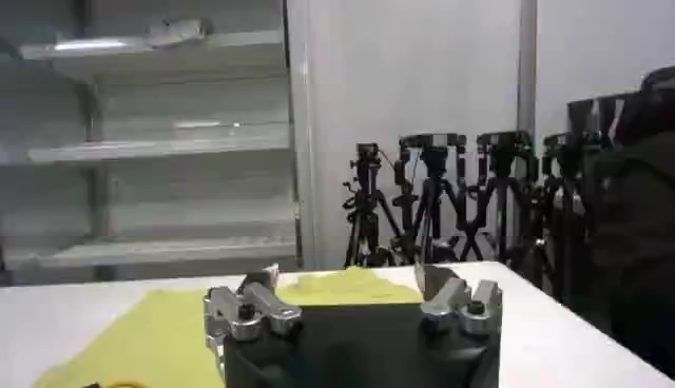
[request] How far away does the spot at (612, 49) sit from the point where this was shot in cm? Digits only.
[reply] 171
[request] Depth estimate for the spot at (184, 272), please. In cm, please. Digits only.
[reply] 155
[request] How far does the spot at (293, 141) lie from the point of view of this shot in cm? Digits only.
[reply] 106
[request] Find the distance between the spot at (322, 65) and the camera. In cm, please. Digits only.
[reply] 170
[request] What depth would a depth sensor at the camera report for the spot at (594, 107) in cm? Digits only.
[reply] 153
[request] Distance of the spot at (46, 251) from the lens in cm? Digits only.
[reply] 125
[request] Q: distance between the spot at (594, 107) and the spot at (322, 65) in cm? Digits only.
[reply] 125
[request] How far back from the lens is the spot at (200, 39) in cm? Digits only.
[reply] 114
